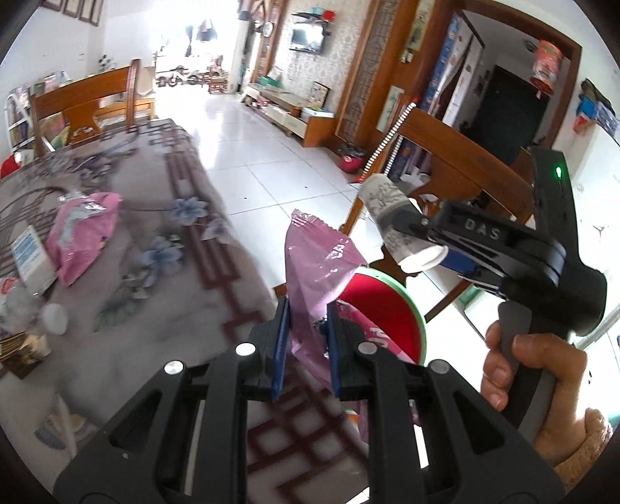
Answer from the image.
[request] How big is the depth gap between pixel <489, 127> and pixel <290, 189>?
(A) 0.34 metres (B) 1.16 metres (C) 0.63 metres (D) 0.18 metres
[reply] C
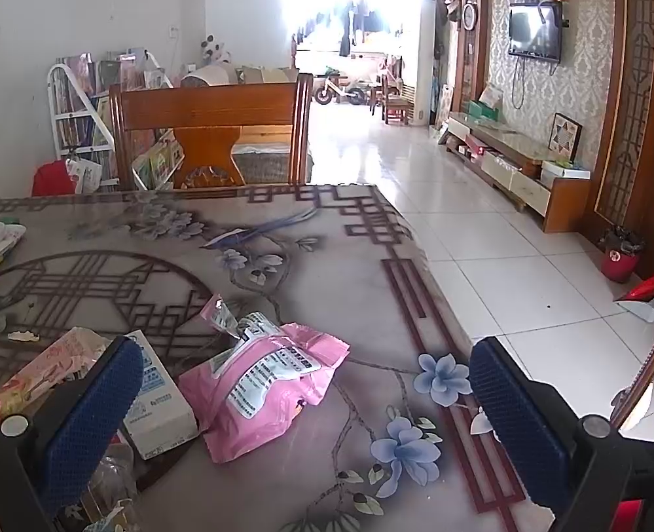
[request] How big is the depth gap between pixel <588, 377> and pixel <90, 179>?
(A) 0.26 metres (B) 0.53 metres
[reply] A
